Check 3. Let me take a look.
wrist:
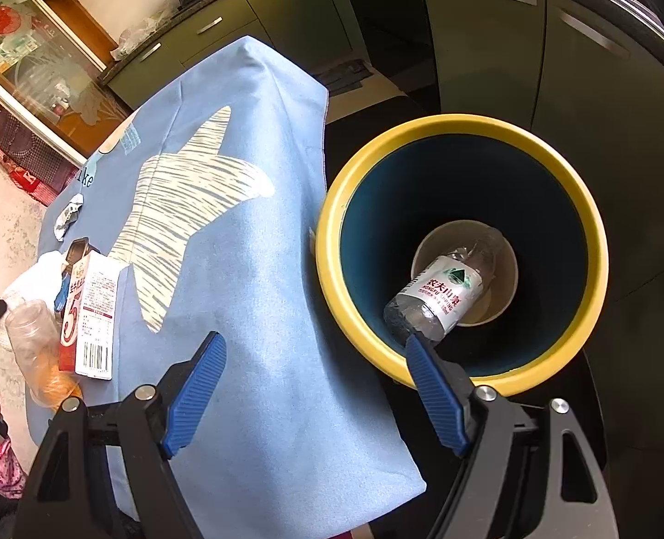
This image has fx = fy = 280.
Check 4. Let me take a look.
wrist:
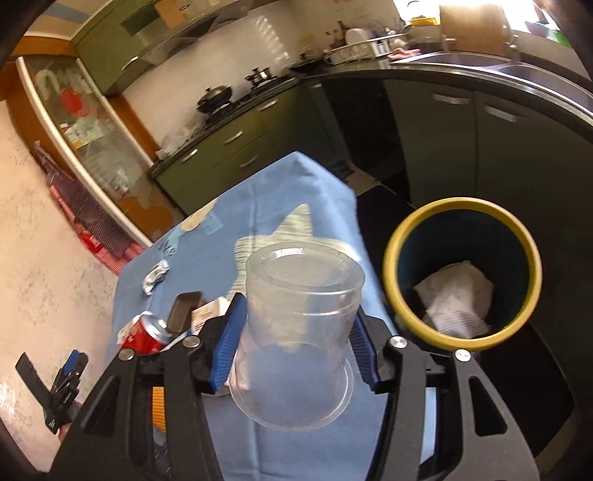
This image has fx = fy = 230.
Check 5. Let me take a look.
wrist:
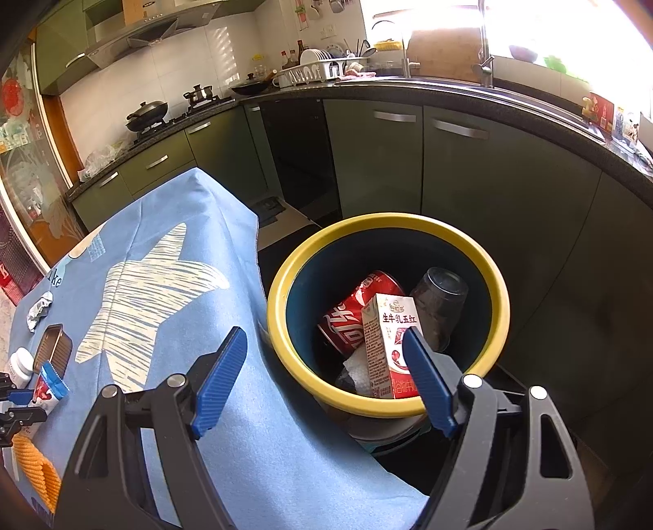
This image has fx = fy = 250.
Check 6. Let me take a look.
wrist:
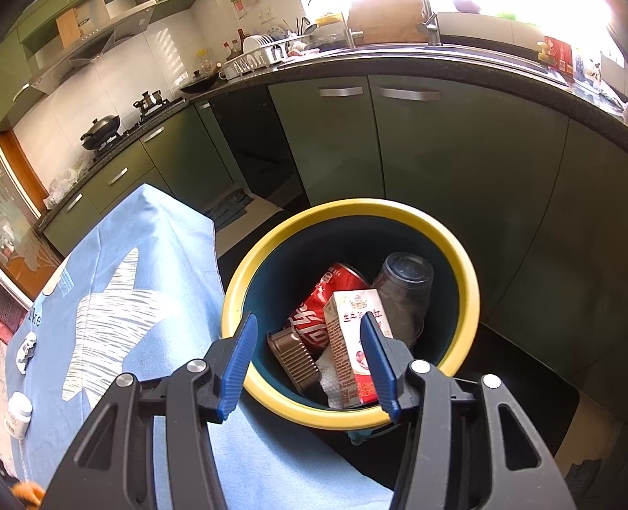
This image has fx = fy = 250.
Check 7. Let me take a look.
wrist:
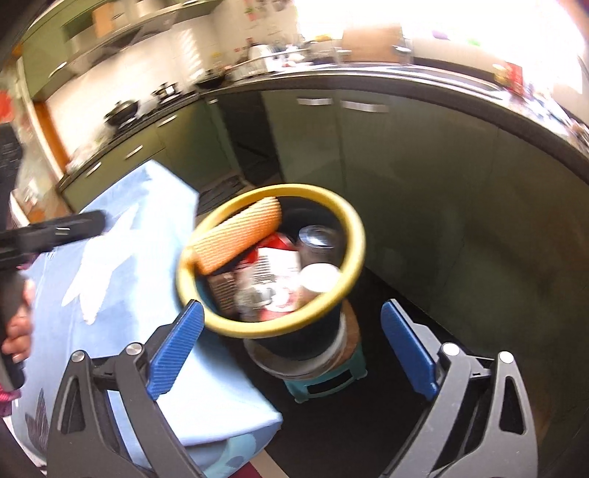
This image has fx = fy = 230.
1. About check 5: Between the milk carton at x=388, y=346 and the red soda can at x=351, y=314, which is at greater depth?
The red soda can
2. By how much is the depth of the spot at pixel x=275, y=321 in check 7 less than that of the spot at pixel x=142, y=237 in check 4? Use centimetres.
82.1 centimetres
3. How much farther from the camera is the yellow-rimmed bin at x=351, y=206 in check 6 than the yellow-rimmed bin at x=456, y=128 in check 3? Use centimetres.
6.1 centimetres
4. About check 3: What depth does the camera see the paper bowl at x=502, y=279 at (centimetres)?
28.1 centimetres
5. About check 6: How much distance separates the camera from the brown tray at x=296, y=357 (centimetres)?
21.8 centimetres
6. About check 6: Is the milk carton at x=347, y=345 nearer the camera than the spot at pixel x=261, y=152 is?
Yes
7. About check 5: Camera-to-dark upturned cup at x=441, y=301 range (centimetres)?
24.2 centimetres
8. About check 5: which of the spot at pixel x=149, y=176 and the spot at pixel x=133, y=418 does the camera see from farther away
The spot at pixel x=149, y=176
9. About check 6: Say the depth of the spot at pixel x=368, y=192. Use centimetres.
70.7 centimetres
